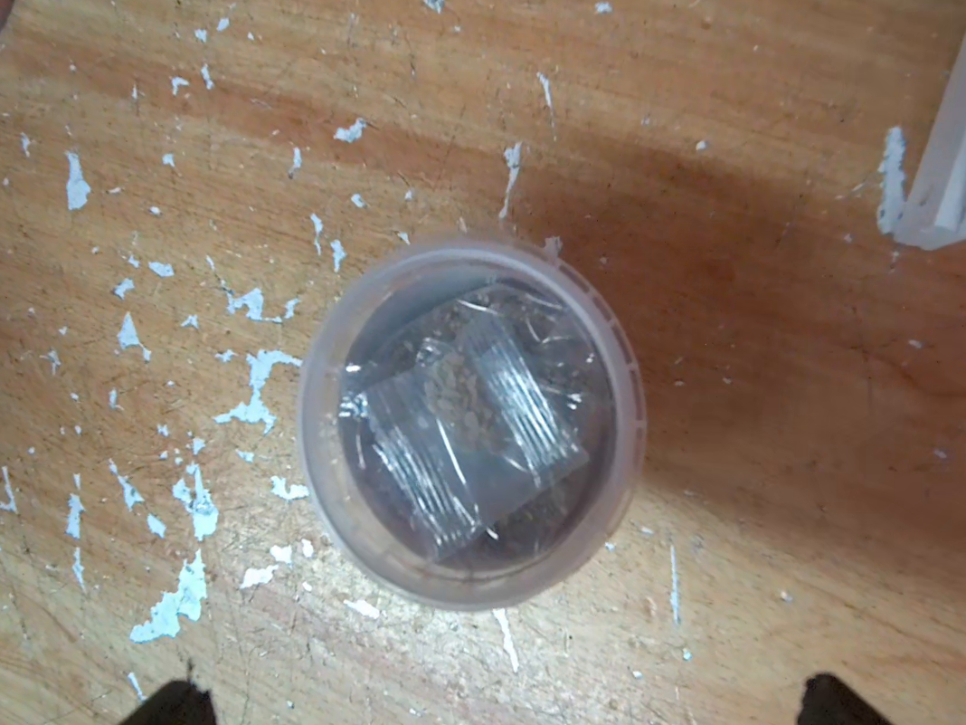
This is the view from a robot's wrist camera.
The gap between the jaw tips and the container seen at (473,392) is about 53 mm.
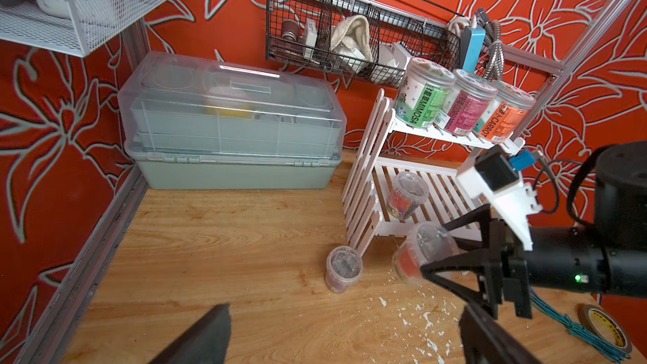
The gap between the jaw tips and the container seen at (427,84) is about 365 mm.
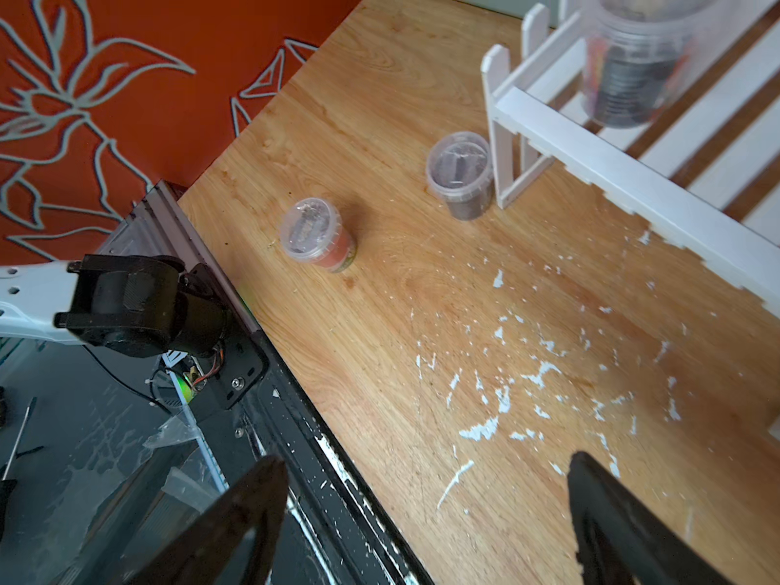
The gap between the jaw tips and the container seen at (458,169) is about 283 mm.
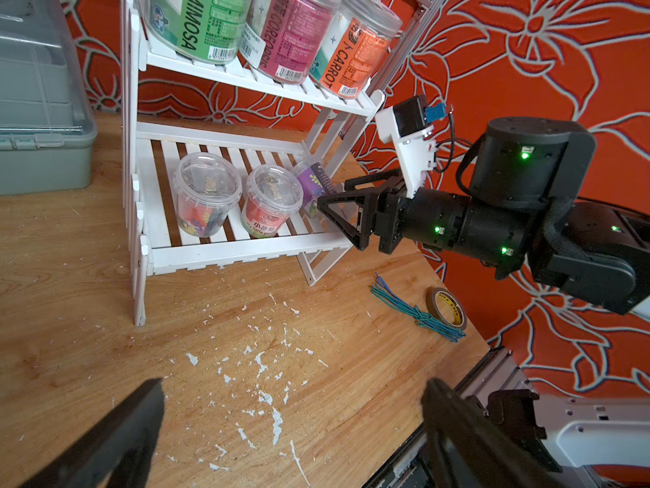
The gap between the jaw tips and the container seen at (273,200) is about 239 mm.
